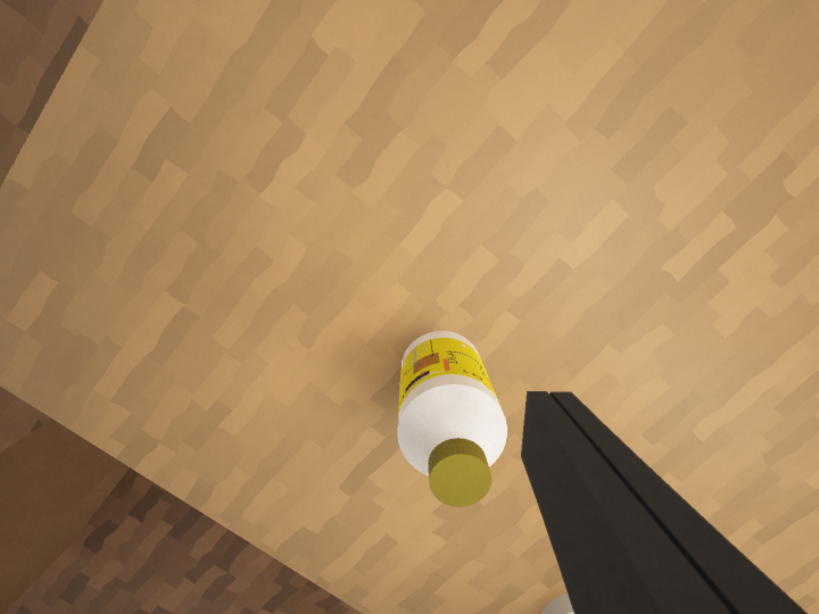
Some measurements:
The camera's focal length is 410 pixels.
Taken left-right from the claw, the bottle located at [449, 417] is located 13 millimeters left.
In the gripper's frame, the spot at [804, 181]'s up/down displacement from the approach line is 66 millimeters up.
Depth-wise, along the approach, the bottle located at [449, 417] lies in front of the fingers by 101 millimeters.
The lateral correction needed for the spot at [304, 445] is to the left.
